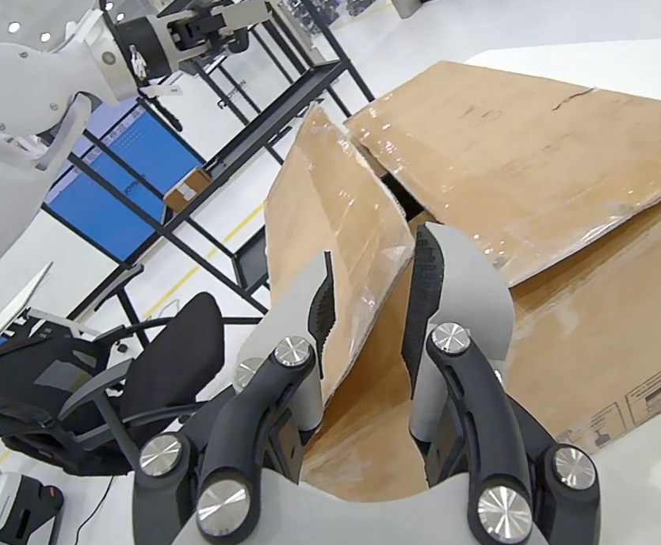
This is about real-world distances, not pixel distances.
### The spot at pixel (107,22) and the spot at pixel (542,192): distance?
40.3 centimetres

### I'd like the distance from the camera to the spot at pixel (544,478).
6.5 centimetres

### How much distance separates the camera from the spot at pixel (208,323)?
125.9 centimetres

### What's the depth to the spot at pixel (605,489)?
20.7 centimetres

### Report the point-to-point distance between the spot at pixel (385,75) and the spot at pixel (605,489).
340.6 centimetres

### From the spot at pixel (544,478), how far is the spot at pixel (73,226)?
432.2 centimetres

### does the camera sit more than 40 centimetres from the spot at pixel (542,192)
No

